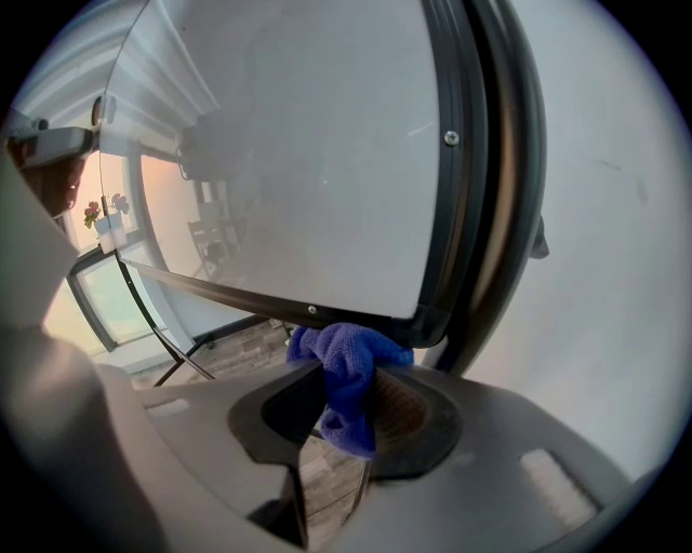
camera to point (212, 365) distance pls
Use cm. 87.3 centimetres from the camera.
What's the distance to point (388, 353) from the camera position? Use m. About 0.095 metres from the camera.
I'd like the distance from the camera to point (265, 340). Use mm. I'd say 1087 millimetres.
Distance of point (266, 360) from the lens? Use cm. It's about 95.3 centimetres away.
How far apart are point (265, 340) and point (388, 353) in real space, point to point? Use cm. 125.0 centimetres or so.
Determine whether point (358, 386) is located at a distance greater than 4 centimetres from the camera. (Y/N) Y
